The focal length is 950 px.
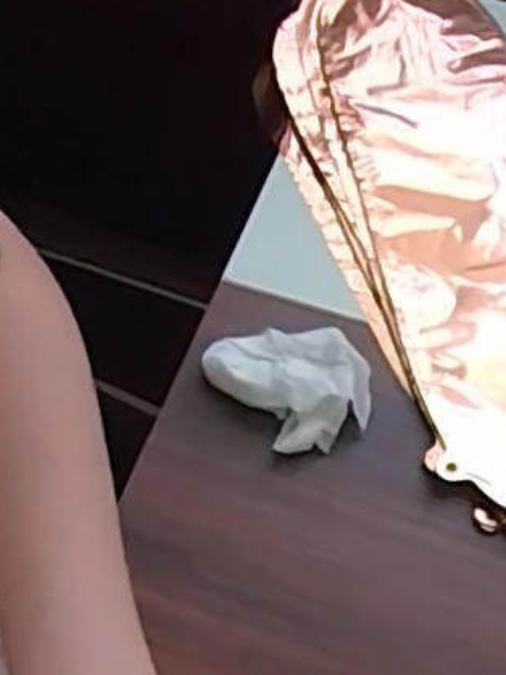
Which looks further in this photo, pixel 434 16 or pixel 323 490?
pixel 434 16

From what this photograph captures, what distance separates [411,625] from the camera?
1.268 feet

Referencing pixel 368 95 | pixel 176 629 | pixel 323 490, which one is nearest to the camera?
pixel 176 629

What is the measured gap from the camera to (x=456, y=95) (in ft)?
1.803

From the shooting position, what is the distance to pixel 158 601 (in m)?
0.390

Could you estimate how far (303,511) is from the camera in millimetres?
419

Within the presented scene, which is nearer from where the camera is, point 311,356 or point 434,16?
point 311,356

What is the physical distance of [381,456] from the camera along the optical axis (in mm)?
435

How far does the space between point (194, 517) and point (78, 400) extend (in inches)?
2.91

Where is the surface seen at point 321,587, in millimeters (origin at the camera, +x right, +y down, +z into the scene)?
(29, 106, 397)

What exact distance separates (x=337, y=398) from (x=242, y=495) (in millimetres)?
61

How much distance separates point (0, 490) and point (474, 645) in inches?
7.87

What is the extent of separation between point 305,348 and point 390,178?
0.439 ft

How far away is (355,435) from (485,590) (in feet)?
0.295

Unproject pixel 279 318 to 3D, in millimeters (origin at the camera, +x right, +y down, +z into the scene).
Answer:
(13, -9, 476)

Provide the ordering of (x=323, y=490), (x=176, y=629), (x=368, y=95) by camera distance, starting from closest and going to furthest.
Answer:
(x=176, y=629) < (x=323, y=490) < (x=368, y=95)

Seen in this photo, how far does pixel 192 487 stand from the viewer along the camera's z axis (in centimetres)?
42.3

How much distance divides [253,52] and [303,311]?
27.03 inches

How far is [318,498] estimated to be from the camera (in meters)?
0.422

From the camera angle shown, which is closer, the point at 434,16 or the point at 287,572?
the point at 287,572

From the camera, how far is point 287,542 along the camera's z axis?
1.342 feet

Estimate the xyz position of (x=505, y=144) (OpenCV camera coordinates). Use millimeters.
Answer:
(138, -106, 523)

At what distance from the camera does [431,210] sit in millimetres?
507
